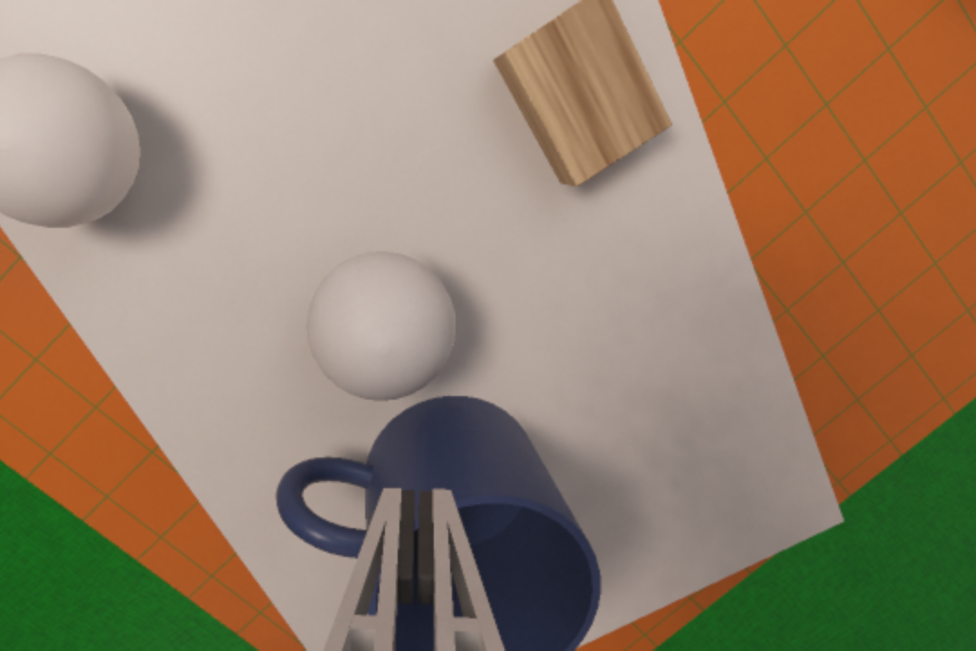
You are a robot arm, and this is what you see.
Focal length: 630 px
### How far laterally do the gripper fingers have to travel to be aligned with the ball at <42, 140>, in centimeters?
Probably 11.4 cm left.

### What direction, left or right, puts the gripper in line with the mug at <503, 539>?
Right!

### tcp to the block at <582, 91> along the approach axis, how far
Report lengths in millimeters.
157 mm ahead.

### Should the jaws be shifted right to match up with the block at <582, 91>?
yep

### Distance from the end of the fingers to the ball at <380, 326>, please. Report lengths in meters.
Approximately 0.112 m.

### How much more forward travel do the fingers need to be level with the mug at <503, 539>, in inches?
It's 6.1 in.

